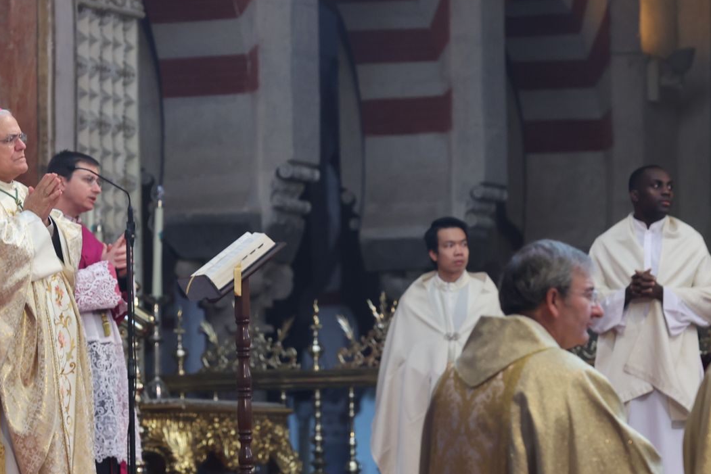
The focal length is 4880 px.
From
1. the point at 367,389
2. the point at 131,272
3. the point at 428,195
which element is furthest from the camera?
the point at 428,195

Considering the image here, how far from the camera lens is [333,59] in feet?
108

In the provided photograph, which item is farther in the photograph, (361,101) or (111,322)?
(361,101)

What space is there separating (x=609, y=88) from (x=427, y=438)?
2475 cm

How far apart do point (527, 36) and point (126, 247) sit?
1925cm

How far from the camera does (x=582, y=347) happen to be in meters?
24.8

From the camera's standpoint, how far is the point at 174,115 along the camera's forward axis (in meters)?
28.4

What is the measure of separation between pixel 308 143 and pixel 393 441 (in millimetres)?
6026

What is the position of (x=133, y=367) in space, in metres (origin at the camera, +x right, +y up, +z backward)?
(-0.81, -0.48, -17.76)

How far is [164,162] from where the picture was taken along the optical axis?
28.5 meters

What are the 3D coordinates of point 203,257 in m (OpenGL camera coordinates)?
(-0.87, -0.12, -27.98)

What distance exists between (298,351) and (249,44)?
10.4 feet

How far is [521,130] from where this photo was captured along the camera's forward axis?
36.3m

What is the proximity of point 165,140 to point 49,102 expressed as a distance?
23.5ft

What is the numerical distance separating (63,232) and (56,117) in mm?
4148

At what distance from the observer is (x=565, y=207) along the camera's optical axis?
3571 cm

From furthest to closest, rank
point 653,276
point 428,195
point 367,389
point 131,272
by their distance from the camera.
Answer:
point 428,195
point 367,389
point 653,276
point 131,272

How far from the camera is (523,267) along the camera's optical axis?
34.3ft

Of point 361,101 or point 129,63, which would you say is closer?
point 129,63

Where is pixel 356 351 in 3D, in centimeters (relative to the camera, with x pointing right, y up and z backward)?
(1, -59, -2517)

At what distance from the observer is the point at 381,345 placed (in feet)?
83.3

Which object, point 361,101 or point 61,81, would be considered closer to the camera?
point 61,81

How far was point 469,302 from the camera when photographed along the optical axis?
22163 mm
